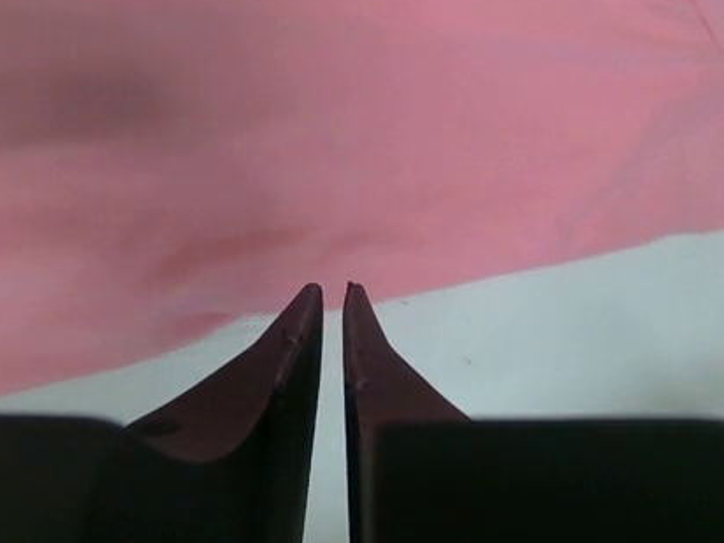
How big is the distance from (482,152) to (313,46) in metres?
0.078

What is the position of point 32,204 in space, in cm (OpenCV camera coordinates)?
(-7.9, -1.6, 16.3)

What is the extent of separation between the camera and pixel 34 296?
17.6 centimetres

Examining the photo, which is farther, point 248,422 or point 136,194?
point 136,194

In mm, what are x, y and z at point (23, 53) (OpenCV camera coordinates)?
(-73, -47, 145)

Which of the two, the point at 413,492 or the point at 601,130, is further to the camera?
the point at 601,130

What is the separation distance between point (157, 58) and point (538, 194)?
0.154 meters

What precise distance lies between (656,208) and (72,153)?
0.251 meters

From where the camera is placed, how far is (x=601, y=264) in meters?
0.312

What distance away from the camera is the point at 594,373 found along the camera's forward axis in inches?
14.13

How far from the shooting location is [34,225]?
0.166 meters

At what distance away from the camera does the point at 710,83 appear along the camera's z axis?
284 millimetres

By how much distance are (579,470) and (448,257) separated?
22.1 cm

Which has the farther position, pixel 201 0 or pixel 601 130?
pixel 601 130

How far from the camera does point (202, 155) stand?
0.590ft

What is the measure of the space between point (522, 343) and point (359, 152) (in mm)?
143

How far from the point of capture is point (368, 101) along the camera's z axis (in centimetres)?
19.8

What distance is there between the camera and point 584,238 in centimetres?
29.2

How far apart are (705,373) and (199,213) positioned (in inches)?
14.58

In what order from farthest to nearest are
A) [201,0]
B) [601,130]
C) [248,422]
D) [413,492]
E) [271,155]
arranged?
[601,130] → [271,155] → [201,0] → [248,422] → [413,492]

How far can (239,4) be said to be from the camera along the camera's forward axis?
0.163 meters

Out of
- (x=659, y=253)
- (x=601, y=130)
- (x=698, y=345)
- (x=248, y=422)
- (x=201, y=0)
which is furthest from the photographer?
(x=698, y=345)

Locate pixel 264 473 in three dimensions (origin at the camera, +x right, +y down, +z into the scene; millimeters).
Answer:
(-10, 20, 71)
